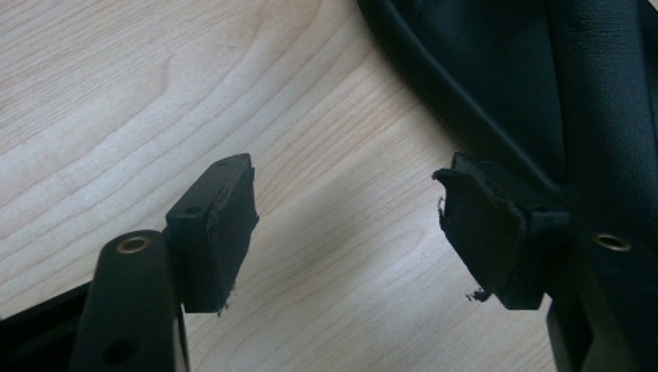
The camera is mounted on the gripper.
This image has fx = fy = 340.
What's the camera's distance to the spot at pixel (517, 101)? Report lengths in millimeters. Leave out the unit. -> 142
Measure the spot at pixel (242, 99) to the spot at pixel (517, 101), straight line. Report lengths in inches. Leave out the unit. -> 4.7
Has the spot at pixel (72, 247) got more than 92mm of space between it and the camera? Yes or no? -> yes
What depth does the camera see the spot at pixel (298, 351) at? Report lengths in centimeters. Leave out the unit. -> 14.4
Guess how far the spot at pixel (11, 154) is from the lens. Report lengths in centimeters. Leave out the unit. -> 14.3
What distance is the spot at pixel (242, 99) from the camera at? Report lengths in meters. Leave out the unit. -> 0.156
